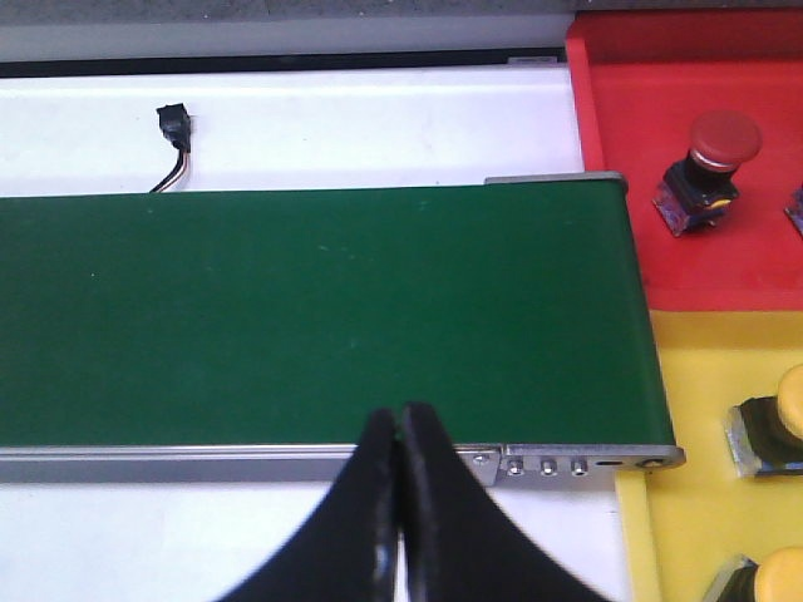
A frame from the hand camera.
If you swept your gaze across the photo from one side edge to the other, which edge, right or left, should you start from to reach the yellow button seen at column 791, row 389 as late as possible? left
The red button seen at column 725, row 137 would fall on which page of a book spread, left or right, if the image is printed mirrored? left
